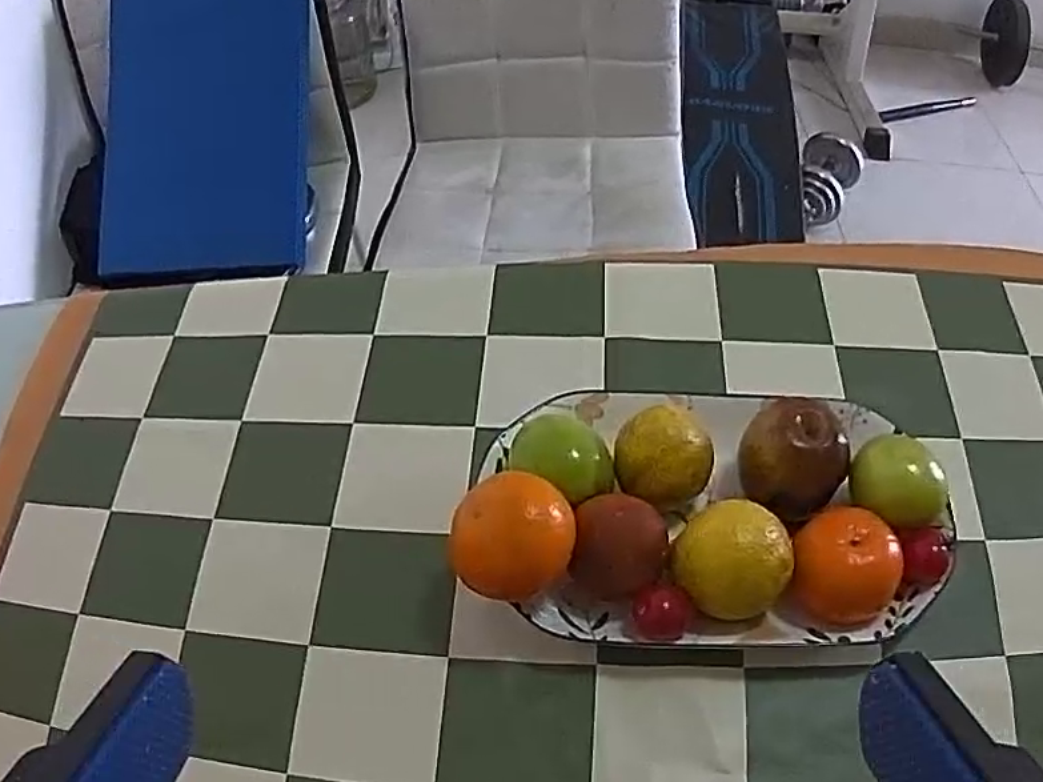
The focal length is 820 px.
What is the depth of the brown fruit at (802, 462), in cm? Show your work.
Actual span ≈ 5.8 cm
Endpoints: (751, 422), (836, 489)
Span in pixels = √((836 − 751)² + (489 − 422)²) = 108 px
Distance = focal length × actual span / span in pixels = 820 × 5.8 / 108 = 44.0 cm
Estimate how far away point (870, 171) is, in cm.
172.7
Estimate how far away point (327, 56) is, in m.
1.054
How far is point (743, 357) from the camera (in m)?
0.523
